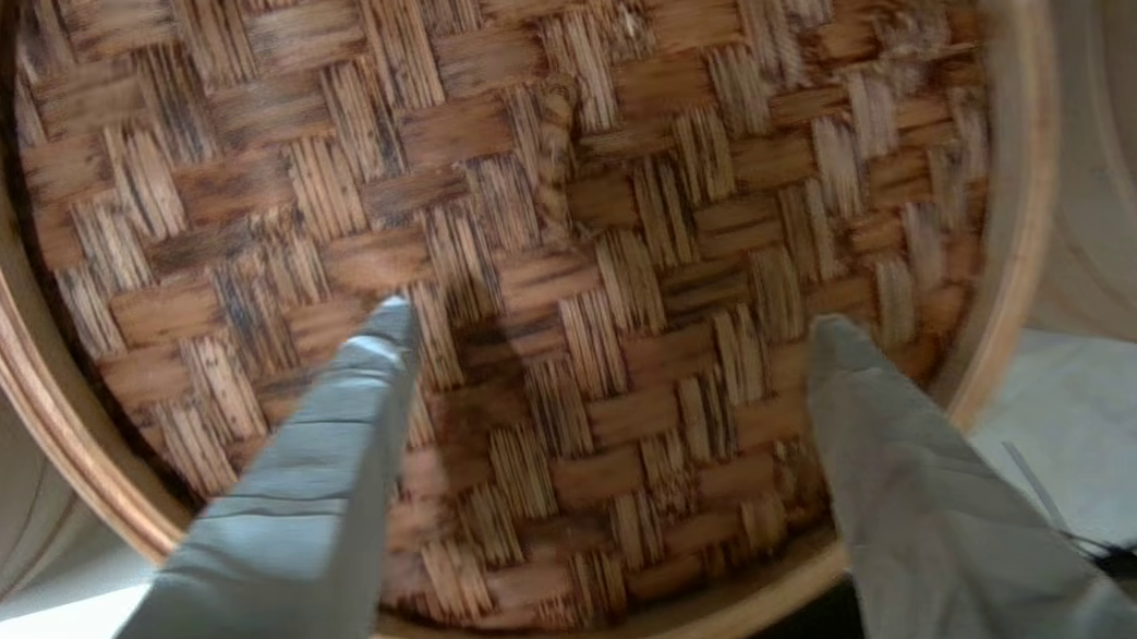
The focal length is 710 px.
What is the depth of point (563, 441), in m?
0.187
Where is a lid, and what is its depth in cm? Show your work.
Pixel: (533, 231)
Opposite edges: (53, 302), (971, 302)
Apparent size = 971 − 53 = 918 px
True size ≈ 24.0 cm
Depth = focal length × true size / apparent size = 710 × 24.0 / 918 = 18.6 cm
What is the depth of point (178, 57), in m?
0.160
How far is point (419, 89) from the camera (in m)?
0.167
